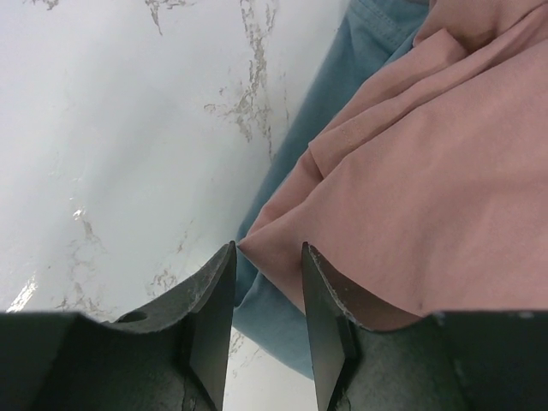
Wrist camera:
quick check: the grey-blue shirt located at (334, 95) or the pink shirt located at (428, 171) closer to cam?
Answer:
pink shirt
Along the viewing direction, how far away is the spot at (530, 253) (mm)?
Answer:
168
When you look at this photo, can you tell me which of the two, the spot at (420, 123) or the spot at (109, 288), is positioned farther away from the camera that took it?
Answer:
spot at (109, 288)
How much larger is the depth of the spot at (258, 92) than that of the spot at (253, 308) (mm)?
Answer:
38
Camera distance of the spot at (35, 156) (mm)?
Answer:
156
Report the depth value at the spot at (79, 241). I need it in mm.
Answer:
172
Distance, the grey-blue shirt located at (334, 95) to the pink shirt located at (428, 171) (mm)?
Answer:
77
